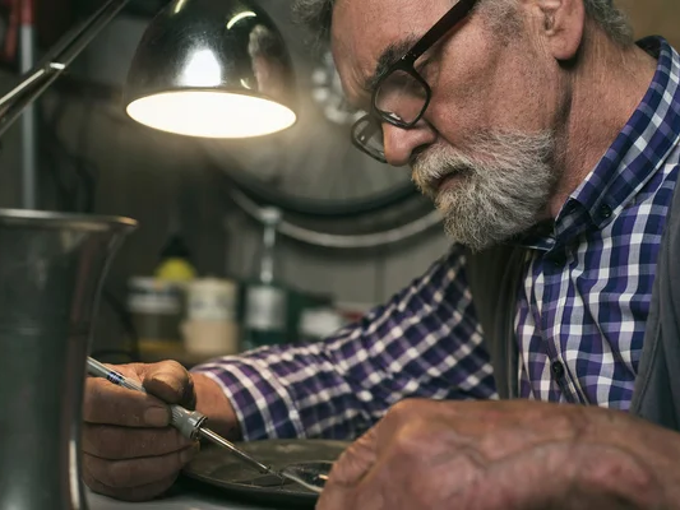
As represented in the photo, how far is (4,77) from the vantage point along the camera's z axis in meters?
1.44

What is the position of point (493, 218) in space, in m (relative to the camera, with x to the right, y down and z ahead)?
(0.19, -0.04, 0.92)

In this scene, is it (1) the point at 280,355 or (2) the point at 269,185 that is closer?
(1) the point at 280,355

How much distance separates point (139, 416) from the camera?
2.41 feet

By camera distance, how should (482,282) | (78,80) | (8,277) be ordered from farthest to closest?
(78,80) → (482,282) → (8,277)

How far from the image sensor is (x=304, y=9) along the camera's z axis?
3.56ft

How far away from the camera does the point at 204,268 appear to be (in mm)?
2081

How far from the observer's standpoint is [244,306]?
6.20 ft

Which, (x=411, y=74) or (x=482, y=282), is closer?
(x=411, y=74)

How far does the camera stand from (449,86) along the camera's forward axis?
35.1 inches

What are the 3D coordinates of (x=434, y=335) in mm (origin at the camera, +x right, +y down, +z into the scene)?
(148, 127, 1189)

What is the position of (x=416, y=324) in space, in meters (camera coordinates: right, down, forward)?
(0.12, 0.11, 1.20)

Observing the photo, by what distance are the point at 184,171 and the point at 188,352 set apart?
1.78 feet

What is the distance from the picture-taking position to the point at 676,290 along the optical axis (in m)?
0.71

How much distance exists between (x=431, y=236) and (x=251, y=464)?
47.5 inches

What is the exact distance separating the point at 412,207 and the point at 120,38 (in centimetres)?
80

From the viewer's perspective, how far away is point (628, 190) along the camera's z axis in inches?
34.6

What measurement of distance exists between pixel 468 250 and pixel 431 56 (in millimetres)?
342

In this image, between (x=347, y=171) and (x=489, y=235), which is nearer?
(x=489, y=235)

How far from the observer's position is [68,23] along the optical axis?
1.73 meters

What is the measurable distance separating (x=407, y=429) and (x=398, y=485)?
32mm

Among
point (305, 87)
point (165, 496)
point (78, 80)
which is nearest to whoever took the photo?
point (165, 496)

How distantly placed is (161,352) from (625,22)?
114 cm
